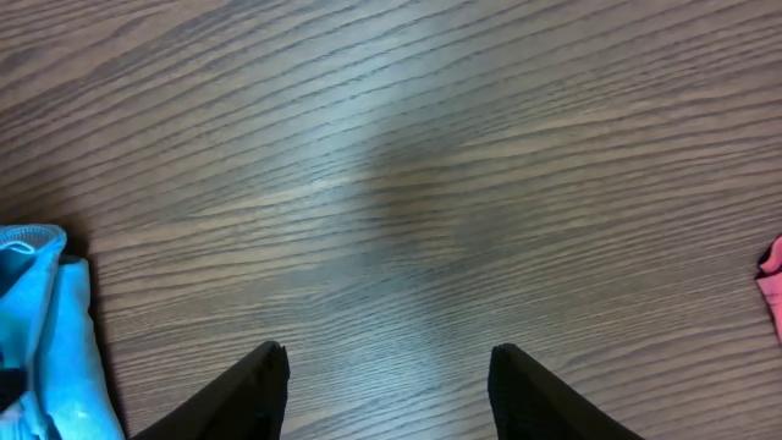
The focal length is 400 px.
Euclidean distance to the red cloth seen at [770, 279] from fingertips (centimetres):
30.3
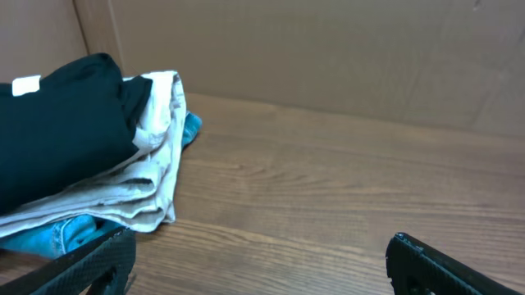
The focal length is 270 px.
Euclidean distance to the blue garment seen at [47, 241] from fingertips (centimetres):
23.3
